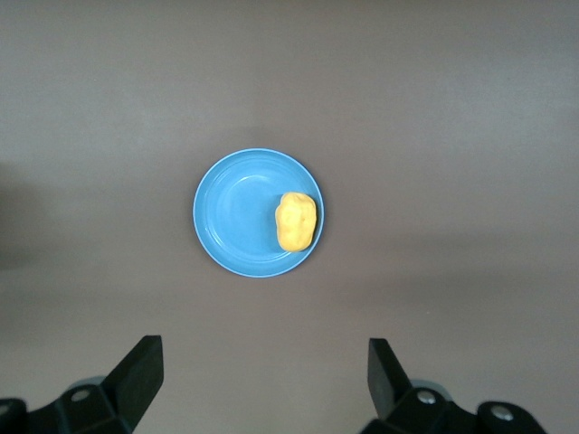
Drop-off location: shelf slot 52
**If I'm looking through this camera, how far away is the plate @ (227, 217)? Use m. Digits only.**
0.554

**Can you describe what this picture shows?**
A yellow, potato-like object rests on a round blue plate on a plain greyish surface, with two black gripper fingers at the bottom edge.

**Could you work out the full three-part move from my fingertips to the potato @ (296, 221)? Use m. Digits only. Positive means right and up and forward.**
[0.021, 0.014, 0.348]

**am i left of the plate @ (227, 217)**
no

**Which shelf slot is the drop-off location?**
Slot 52

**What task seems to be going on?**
Possibly picking or placing a yellow object on a plate.

**which way in the cam pic up or down so the jaws face the plate @ (227, 217)**
up

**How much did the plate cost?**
Can't tell from the photo.

